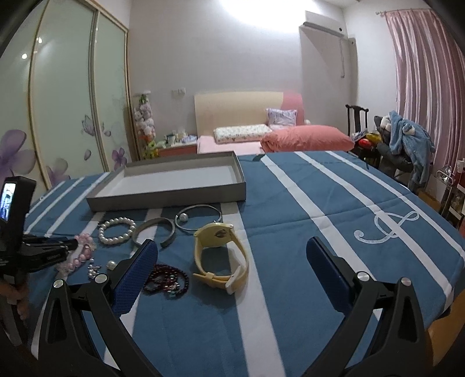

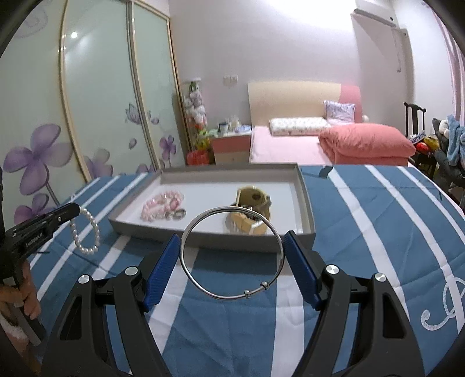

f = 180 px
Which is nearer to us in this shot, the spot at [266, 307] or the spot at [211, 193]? spot at [266, 307]
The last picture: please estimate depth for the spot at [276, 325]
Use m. 0.13
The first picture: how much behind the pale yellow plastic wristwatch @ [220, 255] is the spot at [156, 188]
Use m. 0.17
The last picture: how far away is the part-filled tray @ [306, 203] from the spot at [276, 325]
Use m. 0.17
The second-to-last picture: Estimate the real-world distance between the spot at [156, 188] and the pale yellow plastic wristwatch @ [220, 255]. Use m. 0.24
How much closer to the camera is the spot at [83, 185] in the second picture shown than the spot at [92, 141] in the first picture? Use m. 0.41
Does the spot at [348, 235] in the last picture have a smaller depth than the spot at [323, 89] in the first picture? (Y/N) Y.
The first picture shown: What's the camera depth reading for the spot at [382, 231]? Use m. 0.20
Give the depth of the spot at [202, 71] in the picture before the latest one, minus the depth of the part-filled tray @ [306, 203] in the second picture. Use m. 1.66
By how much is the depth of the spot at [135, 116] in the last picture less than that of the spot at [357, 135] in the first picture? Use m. 0.59
